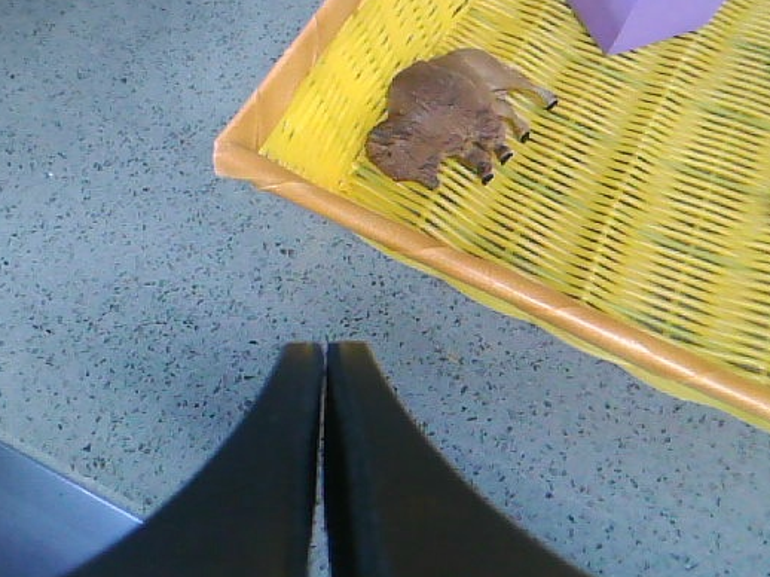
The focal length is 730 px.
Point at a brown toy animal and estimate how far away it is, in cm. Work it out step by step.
Location: (448, 118)
Opposite edges: (391, 84), (508, 159)
Size in pixels = √((508 - 391)² + (159 - 84)²) = 139 px
Actual size ≈ 6.0 cm
Depth = focal length · actual size / size in pixels = 730 · 6.0 / 139 = 31.5 cm
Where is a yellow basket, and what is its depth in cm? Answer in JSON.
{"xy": [448, 266], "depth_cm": 24.1}
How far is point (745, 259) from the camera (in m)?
0.310
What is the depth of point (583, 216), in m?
0.318
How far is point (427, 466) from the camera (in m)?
0.079
